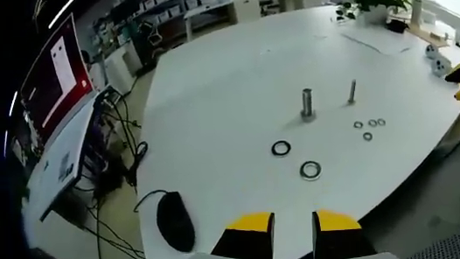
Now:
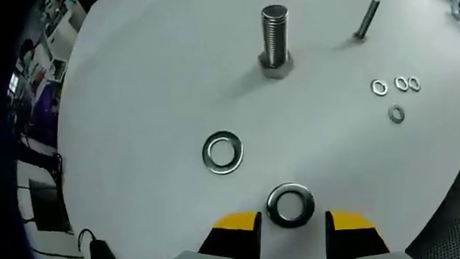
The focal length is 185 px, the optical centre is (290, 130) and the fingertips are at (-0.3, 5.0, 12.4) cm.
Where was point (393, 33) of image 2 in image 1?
[374, 96]
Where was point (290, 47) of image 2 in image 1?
[314, 108]
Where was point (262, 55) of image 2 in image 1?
[302, 111]
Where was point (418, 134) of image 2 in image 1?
[381, 146]
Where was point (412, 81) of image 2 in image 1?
[380, 120]
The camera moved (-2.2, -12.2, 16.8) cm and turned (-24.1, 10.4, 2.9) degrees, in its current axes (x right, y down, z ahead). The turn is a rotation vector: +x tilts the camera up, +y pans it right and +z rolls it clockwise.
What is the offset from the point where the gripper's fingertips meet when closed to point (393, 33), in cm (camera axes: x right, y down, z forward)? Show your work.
Same point in image 1: (374, 96)
Lens distortion: too large to triangulate
Estimated depth ≈ 20.1 cm
Right of the camera ≈ 14.1 cm
Down from the camera ≈ -13.3 cm
From the fingertips = (right, down, depth) − fingertips = (14.1, -13.3, 20.1) − (-0.3, 5.0, 12.4) = (14.4, -18.3, 7.7) cm
Between the fingers? no
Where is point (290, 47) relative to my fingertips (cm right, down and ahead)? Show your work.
Same point in image 1: (314, 108)
Lens distortion: too large to triangulate
Estimated depth ≈ 18.0 cm
Right of the camera ≈ 0.0 cm
Down from the camera ≈ -8.7 cm
From the fingertips = (right, down, depth) − fingertips = (0.0, -8.7, 18.0) − (-0.3, 5.0, 12.4) = (0.3, -13.7, 5.6) cm
Between the fingers? no
